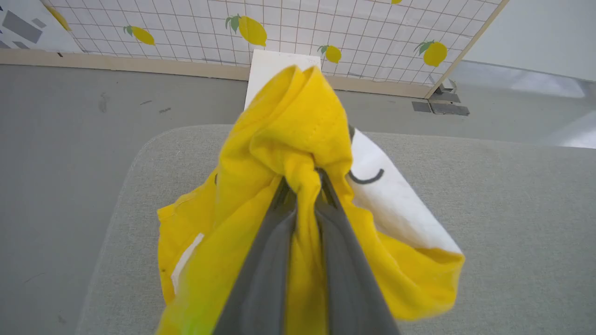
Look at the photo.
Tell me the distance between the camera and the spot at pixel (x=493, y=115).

93.8 cm

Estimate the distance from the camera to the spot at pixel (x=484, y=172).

34.0 cm

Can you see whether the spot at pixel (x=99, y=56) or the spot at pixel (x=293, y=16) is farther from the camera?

the spot at pixel (x=99, y=56)

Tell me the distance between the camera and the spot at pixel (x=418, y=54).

73.2 cm

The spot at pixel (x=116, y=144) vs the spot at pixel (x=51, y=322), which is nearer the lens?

the spot at pixel (x=51, y=322)

